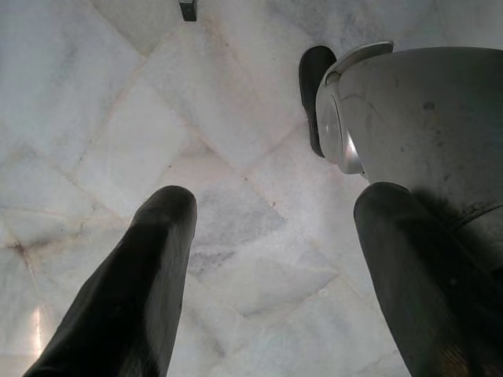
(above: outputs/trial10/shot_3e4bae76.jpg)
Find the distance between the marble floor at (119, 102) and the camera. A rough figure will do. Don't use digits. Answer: twenty-two inches
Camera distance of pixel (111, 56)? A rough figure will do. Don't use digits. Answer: twenty-one inches
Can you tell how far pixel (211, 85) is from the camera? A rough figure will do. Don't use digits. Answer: twenty-two inches
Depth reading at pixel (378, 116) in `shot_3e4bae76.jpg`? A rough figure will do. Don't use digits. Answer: five inches
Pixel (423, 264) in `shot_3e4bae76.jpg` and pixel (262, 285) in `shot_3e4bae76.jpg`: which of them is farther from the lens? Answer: pixel (262, 285) in `shot_3e4bae76.jpg`
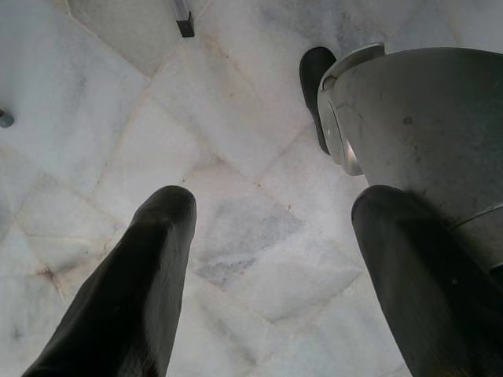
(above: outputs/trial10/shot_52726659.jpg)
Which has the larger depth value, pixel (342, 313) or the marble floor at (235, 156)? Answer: pixel (342, 313)
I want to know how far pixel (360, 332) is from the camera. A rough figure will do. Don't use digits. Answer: twenty-eight inches
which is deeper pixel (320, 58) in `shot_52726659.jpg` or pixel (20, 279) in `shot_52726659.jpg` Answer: pixel (20, 279) in `shot_52726659.jpg`
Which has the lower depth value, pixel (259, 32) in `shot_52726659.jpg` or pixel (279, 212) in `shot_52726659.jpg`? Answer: pixel (259, 32) in `shot_52726659.jpg`
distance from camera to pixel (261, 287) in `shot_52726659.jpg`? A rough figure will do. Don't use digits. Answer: twenty-seven inches
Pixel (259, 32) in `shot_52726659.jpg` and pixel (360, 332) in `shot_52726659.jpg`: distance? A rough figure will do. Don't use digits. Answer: twenty-six inches
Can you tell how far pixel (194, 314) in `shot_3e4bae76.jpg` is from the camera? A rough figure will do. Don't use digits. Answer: twenty-eight inches
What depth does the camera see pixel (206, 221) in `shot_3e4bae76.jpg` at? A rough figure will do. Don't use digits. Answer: twenty-five inches
